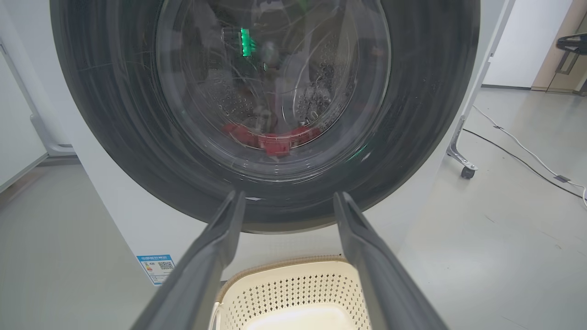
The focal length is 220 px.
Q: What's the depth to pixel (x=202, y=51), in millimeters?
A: 294 mm
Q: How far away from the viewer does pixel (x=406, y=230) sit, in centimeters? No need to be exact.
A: 48 cm
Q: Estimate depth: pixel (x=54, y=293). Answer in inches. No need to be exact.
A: 19 in
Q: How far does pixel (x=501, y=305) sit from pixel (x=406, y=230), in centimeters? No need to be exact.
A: 32 cm
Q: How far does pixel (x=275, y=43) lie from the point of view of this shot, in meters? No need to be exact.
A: 0.31 m
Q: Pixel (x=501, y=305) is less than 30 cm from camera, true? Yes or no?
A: no
